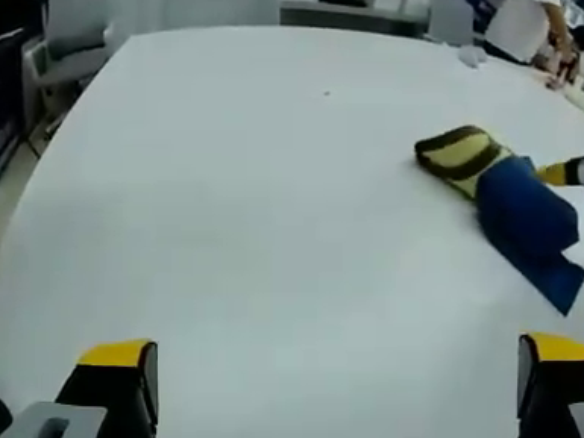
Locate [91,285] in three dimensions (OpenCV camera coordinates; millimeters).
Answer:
(-182, 62, 246)

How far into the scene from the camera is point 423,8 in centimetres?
198.7

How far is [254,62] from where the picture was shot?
0.642 meters

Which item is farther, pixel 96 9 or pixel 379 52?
pixel 96 9

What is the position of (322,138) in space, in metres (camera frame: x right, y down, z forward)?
(0.041, -0.111, 0.434)

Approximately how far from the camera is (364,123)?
480mm

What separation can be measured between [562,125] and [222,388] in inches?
40.04

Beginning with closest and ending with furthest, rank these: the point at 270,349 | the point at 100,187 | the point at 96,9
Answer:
the point at 270,349 → the point at 100,187 → the point at 96,9

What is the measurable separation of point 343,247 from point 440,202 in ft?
0.490

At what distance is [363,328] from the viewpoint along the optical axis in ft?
0.800

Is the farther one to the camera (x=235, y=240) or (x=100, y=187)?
(x=100, y=187)

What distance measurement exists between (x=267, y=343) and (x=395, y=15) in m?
2.520

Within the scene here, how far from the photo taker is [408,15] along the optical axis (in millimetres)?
2013

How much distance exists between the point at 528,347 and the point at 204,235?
273mm

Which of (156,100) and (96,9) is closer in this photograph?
(156,100)

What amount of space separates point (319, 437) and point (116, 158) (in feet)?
1.252

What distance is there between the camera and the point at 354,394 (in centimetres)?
20.4

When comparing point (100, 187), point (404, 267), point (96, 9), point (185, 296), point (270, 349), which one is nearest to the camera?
point (270, 349)

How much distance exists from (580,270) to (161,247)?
1.534 feet

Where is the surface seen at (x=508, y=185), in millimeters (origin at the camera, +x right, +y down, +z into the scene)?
(244, -35, 303)

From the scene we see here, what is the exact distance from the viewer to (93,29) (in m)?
1.521

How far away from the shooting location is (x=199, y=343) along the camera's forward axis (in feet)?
0.739

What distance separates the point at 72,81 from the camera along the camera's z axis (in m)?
1.379
